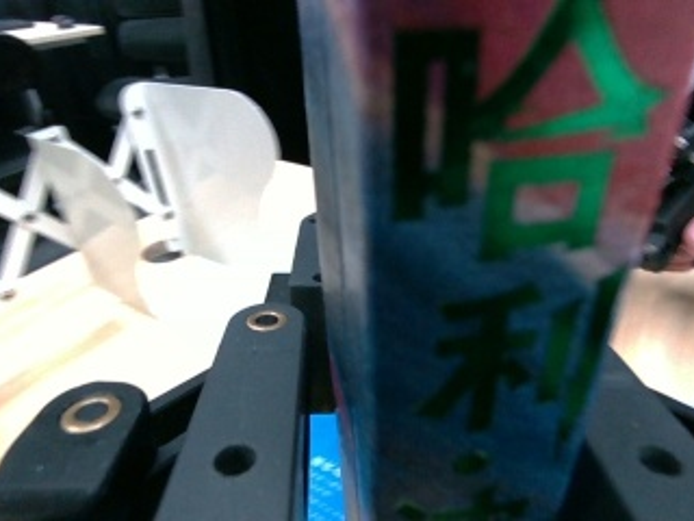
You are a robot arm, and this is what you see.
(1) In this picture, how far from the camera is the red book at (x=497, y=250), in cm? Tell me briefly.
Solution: Relative to the camera, the red book at (x=497, y=250) sits at a depth of 3.8 centimetres.
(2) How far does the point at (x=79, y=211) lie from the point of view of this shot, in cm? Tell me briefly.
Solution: The point at (x=79, y=211) is at a depth of 34.6 centimetres.
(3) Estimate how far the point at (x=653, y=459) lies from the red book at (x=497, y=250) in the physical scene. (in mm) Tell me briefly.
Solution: The distance separating the red book at (x=497, y=250) and the point at (x=653, y=459) is roughly 35 millimetres.
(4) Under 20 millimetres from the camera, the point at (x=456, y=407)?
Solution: no
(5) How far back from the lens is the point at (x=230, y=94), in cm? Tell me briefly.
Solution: The camera sees the point at (x=230, y=94) at a depth of 34.1 centimetres.
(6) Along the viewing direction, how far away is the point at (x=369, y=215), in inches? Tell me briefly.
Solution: The camera sees the point at (x=369, y=215) at a depth of 1.5 inches.
